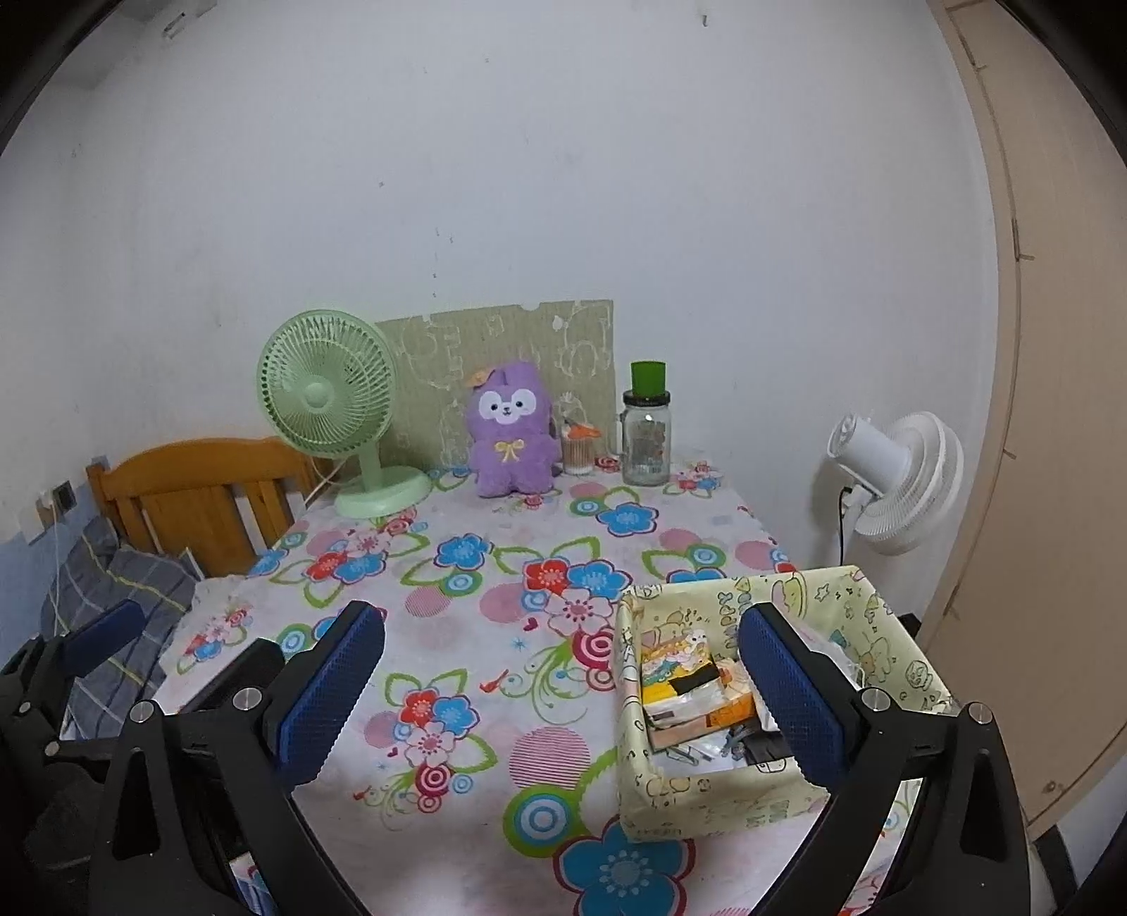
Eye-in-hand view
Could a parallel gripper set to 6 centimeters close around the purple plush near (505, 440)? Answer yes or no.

No

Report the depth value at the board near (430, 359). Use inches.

28.5 inches

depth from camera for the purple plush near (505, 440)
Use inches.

25.7 inches

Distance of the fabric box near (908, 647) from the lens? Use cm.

19.9 centimeters

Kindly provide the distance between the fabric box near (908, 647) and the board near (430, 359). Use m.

0.768 meters

